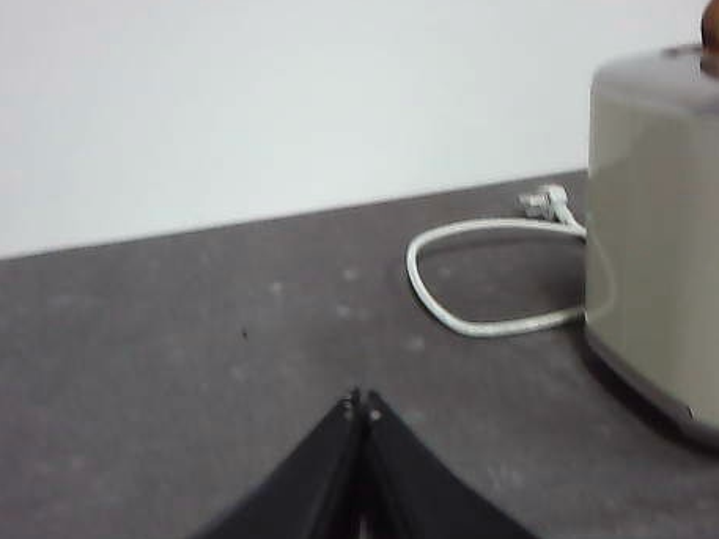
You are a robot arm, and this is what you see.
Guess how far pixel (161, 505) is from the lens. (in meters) That's 0.370 meters.
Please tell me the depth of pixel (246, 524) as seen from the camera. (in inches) Close to 3.3 inches.
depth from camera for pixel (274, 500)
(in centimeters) 9.0 centimeters from the camera.
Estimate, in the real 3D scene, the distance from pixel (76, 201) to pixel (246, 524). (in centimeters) Just about 72.8 centimeters.
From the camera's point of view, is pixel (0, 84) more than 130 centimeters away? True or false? False
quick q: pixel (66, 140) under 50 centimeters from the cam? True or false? False
